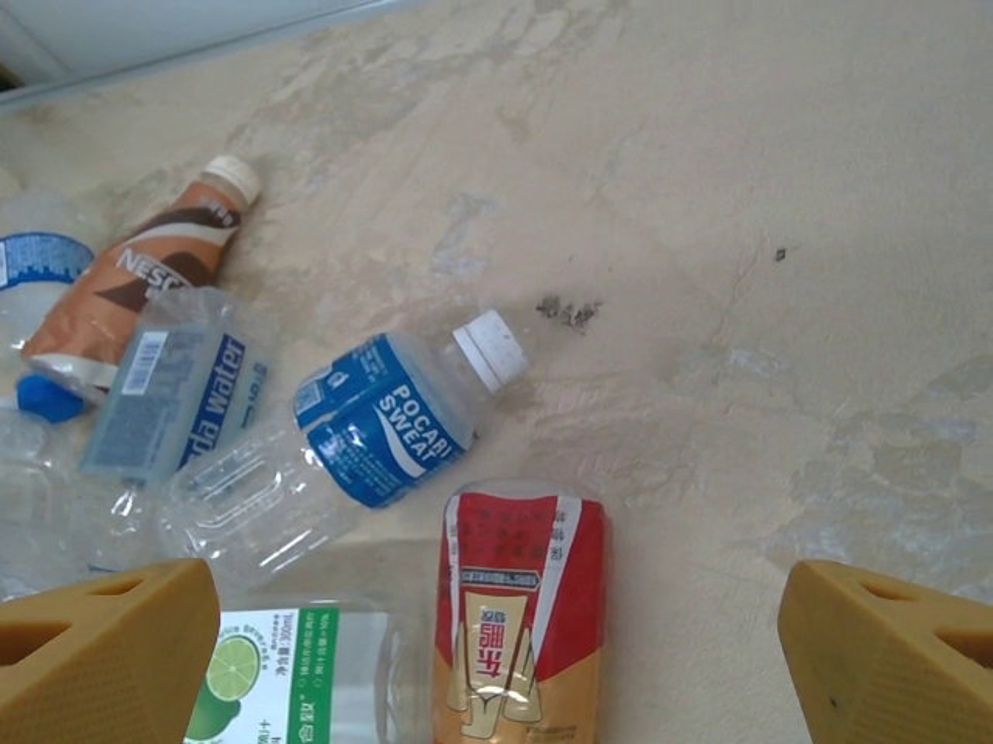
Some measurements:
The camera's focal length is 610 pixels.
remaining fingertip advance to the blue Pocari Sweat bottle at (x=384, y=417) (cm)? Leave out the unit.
12.9
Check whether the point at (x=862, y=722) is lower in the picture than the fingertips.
yes
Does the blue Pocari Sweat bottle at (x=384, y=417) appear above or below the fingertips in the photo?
above
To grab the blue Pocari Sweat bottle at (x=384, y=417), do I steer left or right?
left
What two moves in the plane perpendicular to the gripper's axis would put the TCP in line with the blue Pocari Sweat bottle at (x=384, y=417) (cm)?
left: 4.3; down: 4.8
